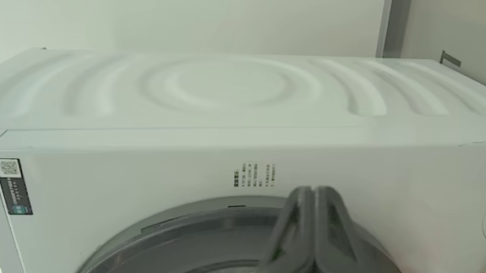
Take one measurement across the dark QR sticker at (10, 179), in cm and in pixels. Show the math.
Physical size ~ 6.2 cm
Endpoints: (5, 158), (20, 215)
Size in pixels = sqrt((20 - 5)**2 + (215 - 158)**2) = 59 px
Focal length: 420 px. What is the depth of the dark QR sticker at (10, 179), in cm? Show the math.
Depth = focal length * physical size / size in pixels = 420 * 6.2 / 59 = 44.1 cm
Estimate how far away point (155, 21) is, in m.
0.926
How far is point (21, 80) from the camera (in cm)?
58.1
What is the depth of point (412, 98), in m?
0.610
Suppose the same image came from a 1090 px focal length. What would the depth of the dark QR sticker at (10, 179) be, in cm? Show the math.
Depth = focal length * physical size / size in pixels = 1090 * 6.2 / 59 = 114.5 cm
